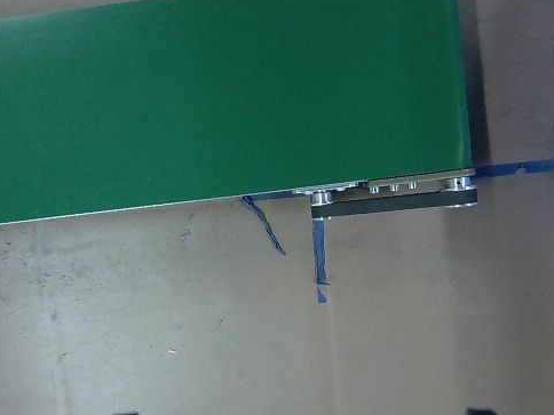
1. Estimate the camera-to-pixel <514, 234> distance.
470 millimetres
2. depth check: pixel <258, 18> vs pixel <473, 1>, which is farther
Pixel <473, 1>
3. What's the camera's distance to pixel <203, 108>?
395 millimetres
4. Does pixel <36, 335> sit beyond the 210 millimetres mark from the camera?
Yes
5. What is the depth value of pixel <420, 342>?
475 millimetres
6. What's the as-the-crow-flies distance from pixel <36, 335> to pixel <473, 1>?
481 millimetres
